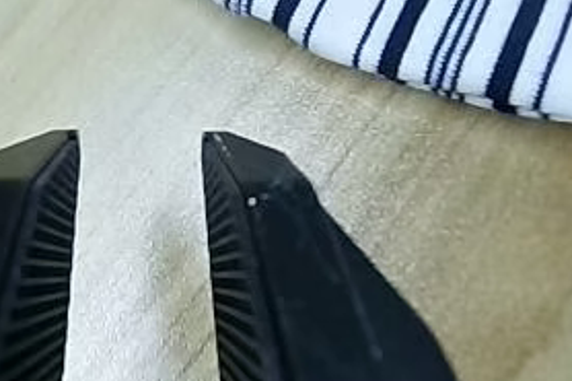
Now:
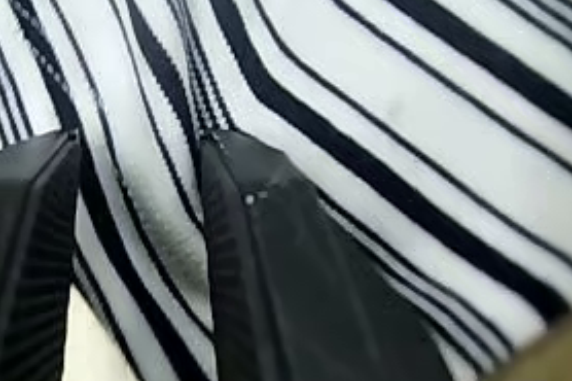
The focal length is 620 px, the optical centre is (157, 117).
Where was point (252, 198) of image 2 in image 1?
on the gripper
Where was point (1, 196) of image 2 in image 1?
on the gripper
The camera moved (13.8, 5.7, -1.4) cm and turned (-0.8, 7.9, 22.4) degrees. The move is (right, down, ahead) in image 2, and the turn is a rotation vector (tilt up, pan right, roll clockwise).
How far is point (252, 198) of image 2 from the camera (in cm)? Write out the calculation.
Match in image 1: it moves with the camera, so can't triangulate
Depth ≈ 7.2 cm
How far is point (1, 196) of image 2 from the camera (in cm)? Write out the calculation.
Match in image 1: it moves with the camera, so can't triangulate
Depth ≈ 7.3 cm
